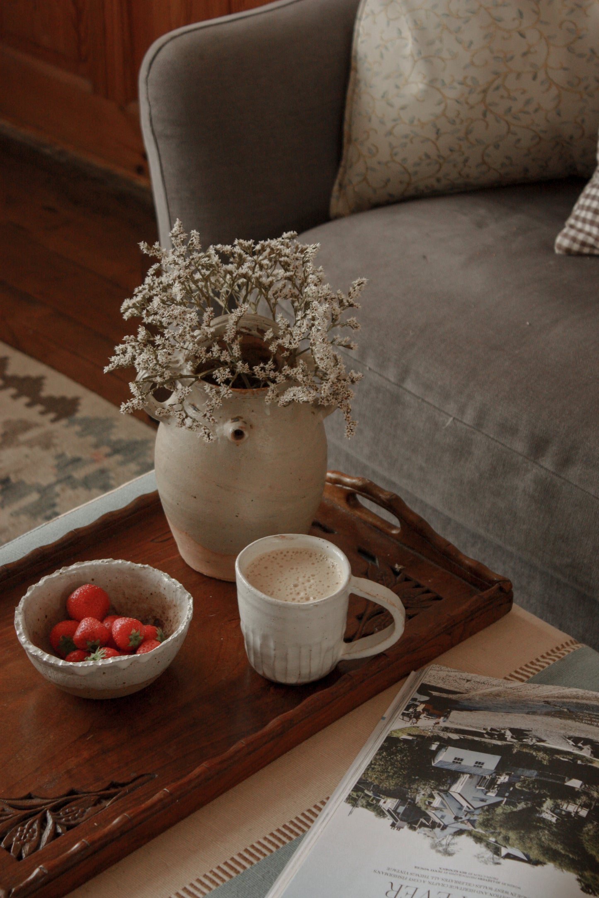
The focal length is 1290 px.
> How far is the dried white flower bouquet @ x=229, y=338 away from the stoneware vase @ x=240, y=473 (inches)?
4.2 in
> Planning a pinch grasp on the dried white flower bouquet: how wide is it (inches)?
7.1 in
> How wide is the white ceramic mug from the gripper's point of view (inches)?
4.8 in
